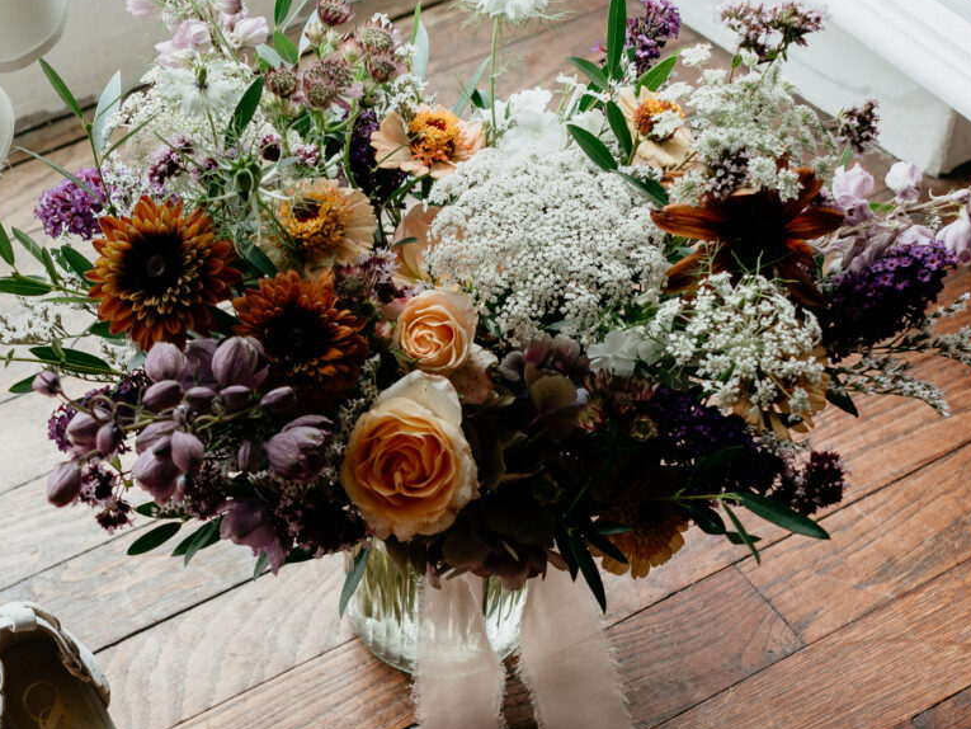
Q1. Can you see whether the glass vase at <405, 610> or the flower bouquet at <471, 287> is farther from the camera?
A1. glass vase

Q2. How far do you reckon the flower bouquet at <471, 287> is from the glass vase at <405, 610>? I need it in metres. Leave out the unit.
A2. 0.25

